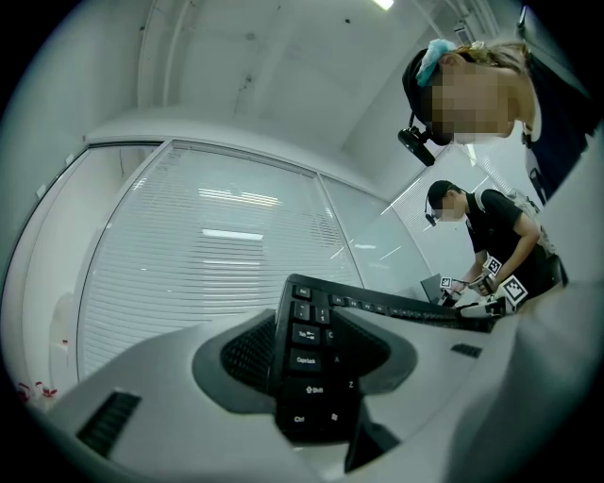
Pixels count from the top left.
The spot at (304, 219) — depth in feet? Use a full sentence. The distance from the camera to the spot at (304, 219) is 2.7 feet.
Tell me how far into the scene the spot at (407, 245) sits, measured from the camera. (in feet) Use a full sentence. The camera is separated from the spot at (407, 245) by 4.3 feet.
How far away does the spot at (229, 287) sit from the point where this was shot in feet? Use a full sentence. Measured from the camera, the spot at (229, 287) is 1.5 feet away.
Compute the depth of the spot at (391, 137) in camera coordinates. (in feet) Use a full sentence. The depth of the spot at (391, 137) is 5.1 feet.
